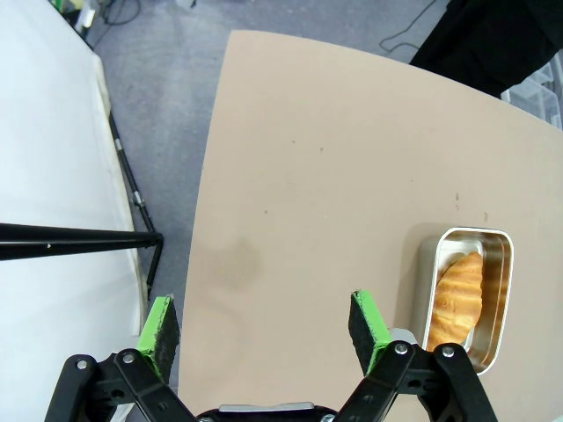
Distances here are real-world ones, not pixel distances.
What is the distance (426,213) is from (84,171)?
101.6 cm

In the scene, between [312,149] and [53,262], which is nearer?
[312,149]

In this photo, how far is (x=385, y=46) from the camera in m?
1.345

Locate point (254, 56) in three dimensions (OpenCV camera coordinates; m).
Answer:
(-0.025, -0.197, 0.357)

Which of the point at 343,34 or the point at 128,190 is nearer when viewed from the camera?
the point at 128,190

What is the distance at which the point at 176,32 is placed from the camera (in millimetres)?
1264

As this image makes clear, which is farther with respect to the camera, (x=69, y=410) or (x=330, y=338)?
(x=330, y=338)

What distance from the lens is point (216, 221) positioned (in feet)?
1.135

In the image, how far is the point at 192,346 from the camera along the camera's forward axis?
340 millimetres

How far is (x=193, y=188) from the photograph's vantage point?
4.048ft

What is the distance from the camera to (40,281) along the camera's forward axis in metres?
0.600

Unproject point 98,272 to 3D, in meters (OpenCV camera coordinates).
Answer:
(-0.555, 0.170, 0.893)

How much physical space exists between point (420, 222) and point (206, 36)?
4.362 ft

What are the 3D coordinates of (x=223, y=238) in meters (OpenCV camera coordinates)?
(-0.056, 0.023, 0.346)

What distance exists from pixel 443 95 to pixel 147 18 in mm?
1467

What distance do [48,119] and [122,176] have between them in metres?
0.458

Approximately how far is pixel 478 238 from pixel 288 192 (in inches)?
9.94

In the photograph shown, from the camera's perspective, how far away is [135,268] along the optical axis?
45.74 inches

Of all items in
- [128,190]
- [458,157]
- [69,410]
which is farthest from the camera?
[128,190]

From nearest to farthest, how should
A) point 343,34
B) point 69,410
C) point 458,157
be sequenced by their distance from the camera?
1. point 69,410
2. point 458,157
3. point 343,34

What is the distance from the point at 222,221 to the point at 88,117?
1059mm

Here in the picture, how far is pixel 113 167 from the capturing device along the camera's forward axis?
116.5 centimetres

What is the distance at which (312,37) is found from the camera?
1313 mm
